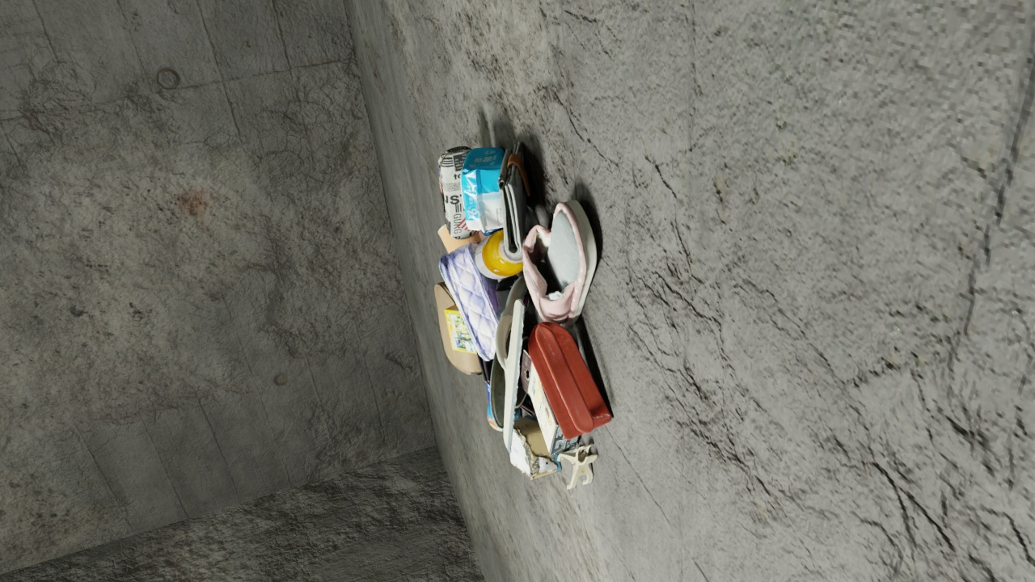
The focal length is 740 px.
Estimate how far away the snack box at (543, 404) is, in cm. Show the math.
Endpoints: (523, 356), (576, 446)
Physical size ≈ 15.1 cm
Size in the image = √((576 - 523)² + (446 - 356)²) = 104 px
Distance = focal length × physical size / size in the image = 740 × 15.1 / 104 = 107.4 cm
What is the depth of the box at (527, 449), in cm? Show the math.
Endpoints: (515, 421), (545, 476)
Physical size ≈ 11.1 cm
Size in the image = √((545 - 515)² + (476 - 421)²) = 63 px
Distance = focal length × physical size / size in the image = 740 × 11.1 / 63 = 130.4 cm
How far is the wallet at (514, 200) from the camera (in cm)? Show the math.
Endpoints: (508, 146), (519, 258)
Physical size ≈ 14.6 cm
Size in the image = √((519 - 508)² + (258 - 146)²) = 113 px
Distance = focal length × physical size / size in the image = 740 × 14.6 / 113 = 95.6 cm
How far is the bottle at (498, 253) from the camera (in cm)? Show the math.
Endpoints: (498, 230), (498, 280)
Physical size ≈ 7.2 cm
Size in the image = 280 - 230 = 50 px
Distance = focal length × physical size / size in the image = 740 × 7.2 / 50 = 106.6 cm
